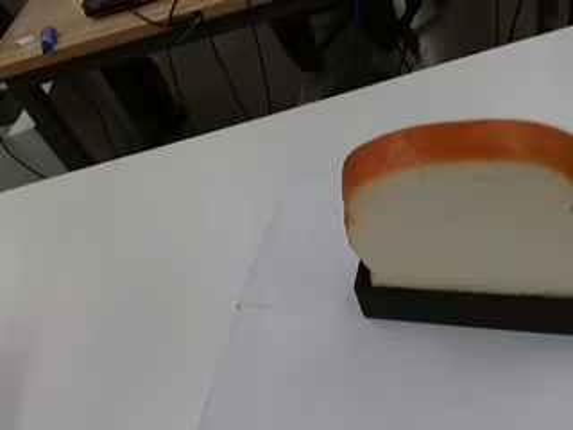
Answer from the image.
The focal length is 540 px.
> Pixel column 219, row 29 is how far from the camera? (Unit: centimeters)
106.3 centimeters.
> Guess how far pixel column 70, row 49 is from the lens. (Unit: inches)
42.8 inches.
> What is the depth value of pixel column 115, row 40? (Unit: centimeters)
107.0 centimeters.
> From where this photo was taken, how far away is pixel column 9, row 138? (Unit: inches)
55.9 inches.
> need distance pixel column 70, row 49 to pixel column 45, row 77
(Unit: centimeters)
10.0 centimeters.
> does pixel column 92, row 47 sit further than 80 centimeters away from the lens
Yes.
